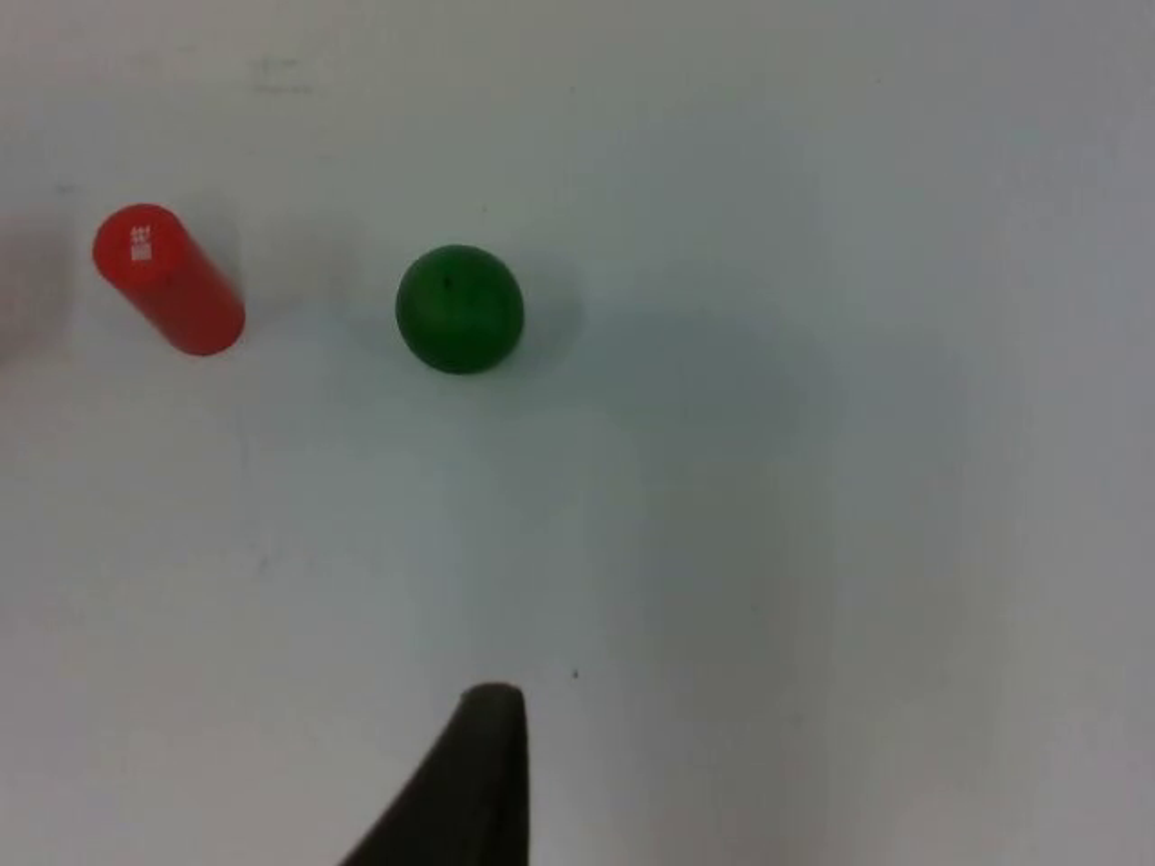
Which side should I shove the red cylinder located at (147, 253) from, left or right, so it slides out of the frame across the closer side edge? Right.
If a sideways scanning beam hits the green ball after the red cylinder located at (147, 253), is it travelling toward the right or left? Right.
